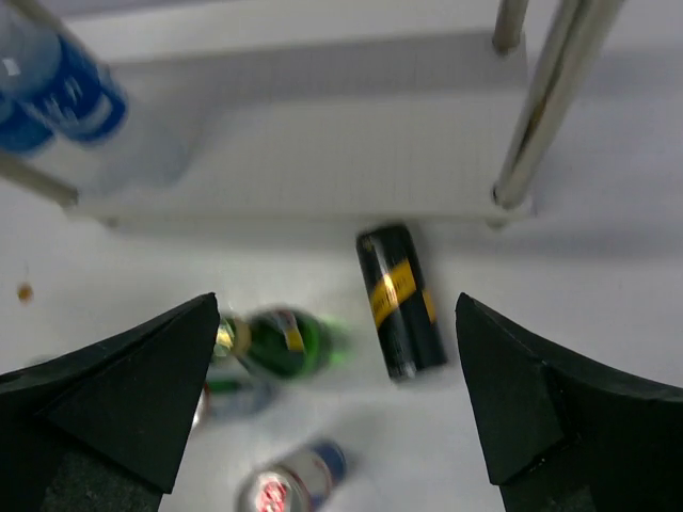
Okay, and how long is the yellow label seen at (x=397, y=285), in centimetres?
=> approx. 4.9cm
Determine the physical width of the yellow label seen at (x=397, y=285). [centimetres]
=> approx. 2.7cm
How far is the yellow label seen at (x=397, y=285) from me, looking through this camera, in centimetres?
=> approx. 37.7cm
how far away is the green bottle from the camera in this shot
[centimetres]
=> approx. 31.5cm
